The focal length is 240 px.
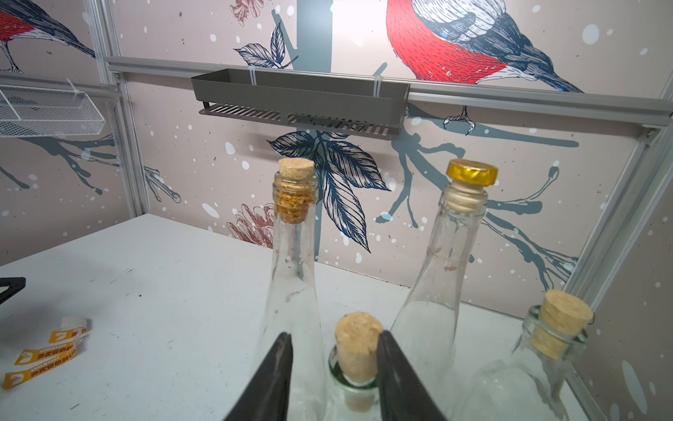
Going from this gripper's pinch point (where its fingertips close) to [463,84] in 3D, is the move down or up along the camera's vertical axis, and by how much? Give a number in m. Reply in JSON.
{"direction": "up", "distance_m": 0.257}

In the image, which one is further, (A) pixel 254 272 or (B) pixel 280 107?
(A) pixel 254 272

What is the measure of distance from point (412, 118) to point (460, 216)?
400 mm

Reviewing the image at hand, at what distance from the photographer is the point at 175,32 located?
59.9 centimetres

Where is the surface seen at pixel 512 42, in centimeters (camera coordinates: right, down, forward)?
(31.7, -27.4, 41.9)

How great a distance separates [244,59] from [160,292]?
0.526m

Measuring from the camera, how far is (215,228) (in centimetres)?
75.2

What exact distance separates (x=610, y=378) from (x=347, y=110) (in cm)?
61.6

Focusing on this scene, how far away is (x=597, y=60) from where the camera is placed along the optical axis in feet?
1.281

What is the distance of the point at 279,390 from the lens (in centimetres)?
7.6

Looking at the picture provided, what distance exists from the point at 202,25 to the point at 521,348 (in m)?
0.796

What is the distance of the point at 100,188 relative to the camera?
695mm

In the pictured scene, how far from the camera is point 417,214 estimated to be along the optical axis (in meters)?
0.560

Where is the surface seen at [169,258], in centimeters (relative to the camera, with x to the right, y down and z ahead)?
(-40.7, 11.6, 58.2)

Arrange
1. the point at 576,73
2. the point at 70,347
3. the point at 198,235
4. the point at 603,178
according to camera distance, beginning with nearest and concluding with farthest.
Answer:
1. the point at 70,347
2. the point at 576,73
3. the point at 603,178
4. the point at 198,235

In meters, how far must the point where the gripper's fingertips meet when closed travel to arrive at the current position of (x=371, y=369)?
0.019

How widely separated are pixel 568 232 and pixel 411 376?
60.2 centimetres

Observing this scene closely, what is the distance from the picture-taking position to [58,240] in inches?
24.68

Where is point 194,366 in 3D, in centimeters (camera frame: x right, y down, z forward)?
(-21.4, 22.4, 35.9)

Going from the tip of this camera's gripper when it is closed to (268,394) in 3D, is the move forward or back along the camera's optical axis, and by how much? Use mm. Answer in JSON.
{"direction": "back", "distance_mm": 30}

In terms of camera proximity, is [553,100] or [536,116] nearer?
[553,100]

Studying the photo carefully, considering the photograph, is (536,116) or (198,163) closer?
(536,116)

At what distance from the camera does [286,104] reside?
402 mm

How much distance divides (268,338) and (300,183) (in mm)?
113

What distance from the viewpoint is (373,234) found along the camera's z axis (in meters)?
0.608

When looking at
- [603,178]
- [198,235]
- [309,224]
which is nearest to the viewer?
[309,224]

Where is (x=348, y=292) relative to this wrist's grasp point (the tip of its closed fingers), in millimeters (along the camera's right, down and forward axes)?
(31, 129, 449)
